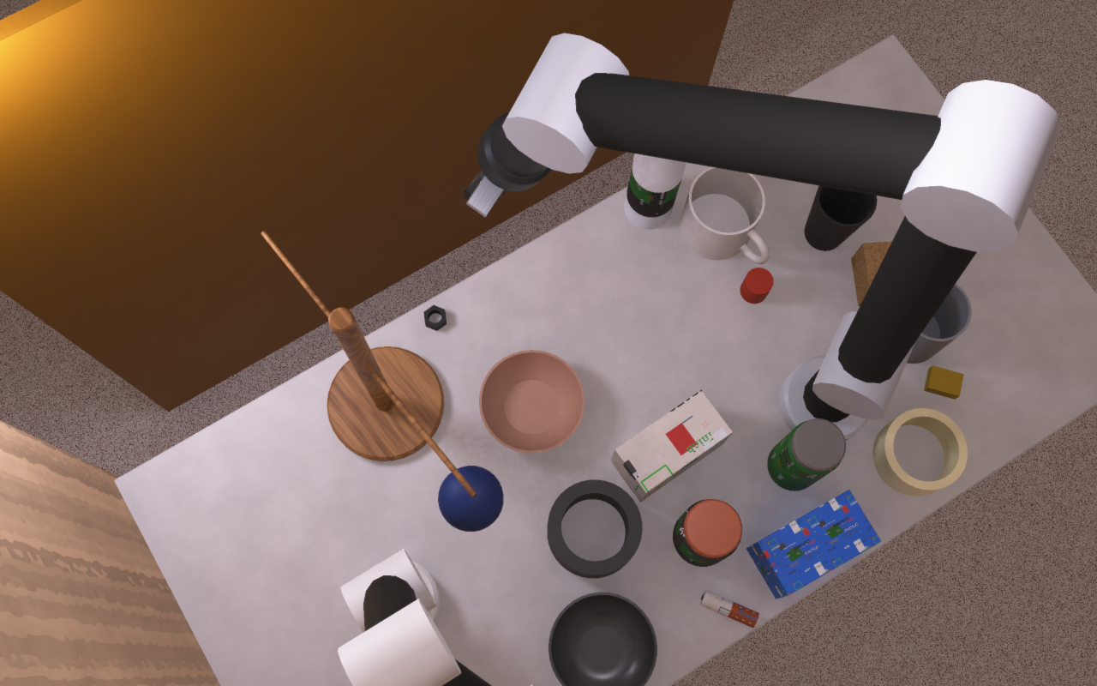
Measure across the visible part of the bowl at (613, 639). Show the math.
Real size ≈ 11.9 cm
Opposite edges: (549, 639), (656, 639)
Apparent size = 656 − 549 = 107 px
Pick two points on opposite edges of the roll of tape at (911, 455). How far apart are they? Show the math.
Real size ≈ 10.4 cm
Opposite edges: (878, 472), (960, 431)
Apparent size = √((960 − 878)² + (472 − 431)²) = 92 px
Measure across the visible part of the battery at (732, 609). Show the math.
Real size ≈ 6.8 cm
Opposite edges: (701, 596), (757, 621)
Apparent size = √((757 − 701)² + (621 − 596)²) = 61 px
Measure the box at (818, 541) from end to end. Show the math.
Real size ≈ 13.1 cm
Opposite edges: (762, 574), (864, 515)
Apparent size = √((864 − 762)² + (574 − 515)²) = 118 px
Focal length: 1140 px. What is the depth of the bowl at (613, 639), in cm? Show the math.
Depth = focal length × real size ÷ apparent size = 1140 × 11.9 ÷ 107 = 126.8 cm
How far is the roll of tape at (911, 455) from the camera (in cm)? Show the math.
Depth = focal length × real size ÷ apparent size = 1140 × 10.4 ÷ 92 = 128.9 cm
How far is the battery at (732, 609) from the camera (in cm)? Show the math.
Depth = focal length × real size ÷ apparent size = 1140 × 6.8 ÷ 61 = 127.1 cm
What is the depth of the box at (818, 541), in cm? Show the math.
Depth = focal length × real size ÷ apparent size = 1140 × 13.1 ÷ 118 = 126.6 cm
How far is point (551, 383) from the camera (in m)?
1.37
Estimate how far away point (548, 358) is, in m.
1.36
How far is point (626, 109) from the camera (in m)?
0.90
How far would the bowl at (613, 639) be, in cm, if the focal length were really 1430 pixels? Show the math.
Depth = focal length × real size ÷ apparent size = 1430 × 11.9 ÷ 107 = 159.0 cm
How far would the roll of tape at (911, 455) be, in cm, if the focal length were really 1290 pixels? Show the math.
Depth = focal length × real size ÷ apparent size = 1290 × 10.4 ÷ 92 = 145.8 cm
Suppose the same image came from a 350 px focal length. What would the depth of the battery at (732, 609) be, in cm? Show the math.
Depth = focal length × real size ÷ apparent size = 350 × 6.8 ÷ 61 = 39.0 cm
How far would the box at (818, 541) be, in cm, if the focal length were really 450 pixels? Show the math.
Depth = focal length × real size ÷ apparent size = 450 × 13.1 ÷ 118 = 50.0 cm
